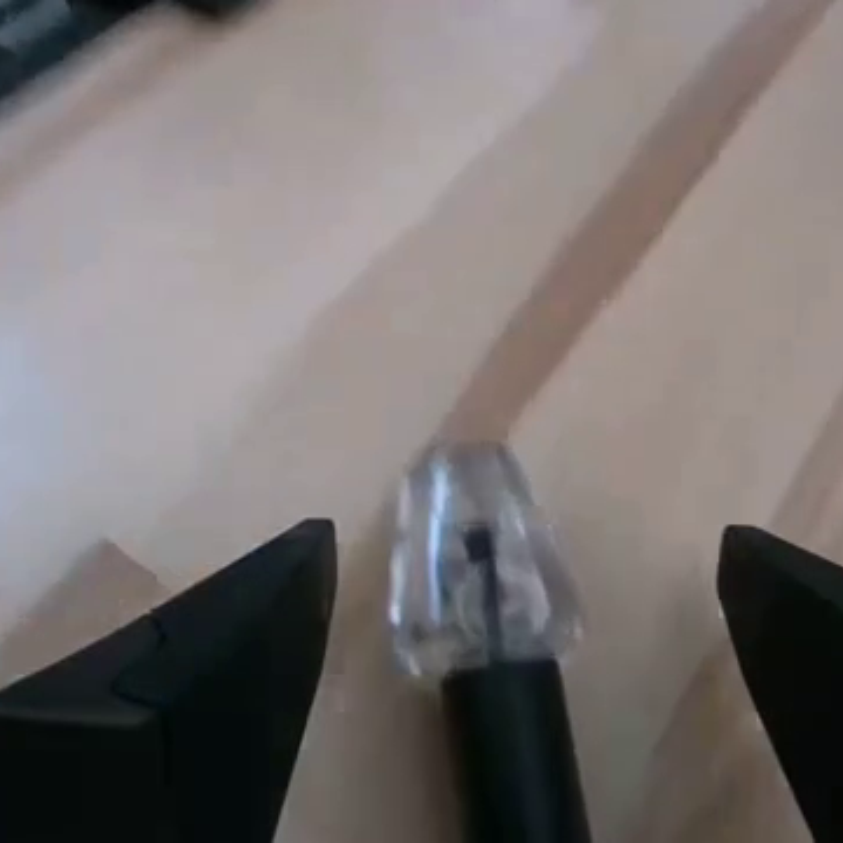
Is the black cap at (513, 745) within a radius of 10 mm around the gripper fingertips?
No
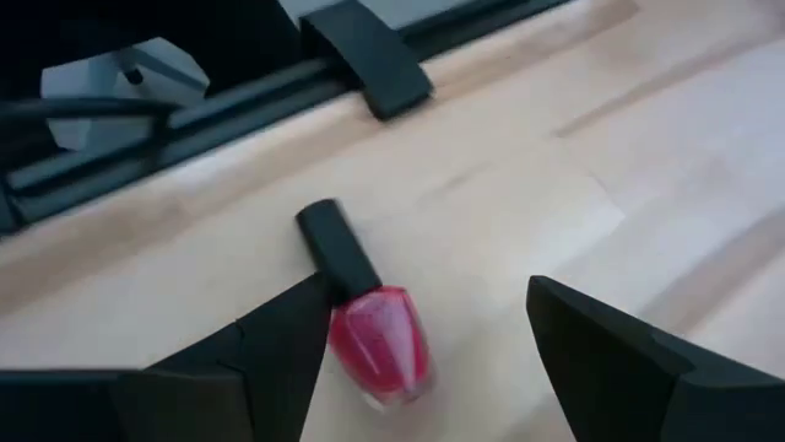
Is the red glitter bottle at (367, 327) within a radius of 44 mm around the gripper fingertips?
Yes
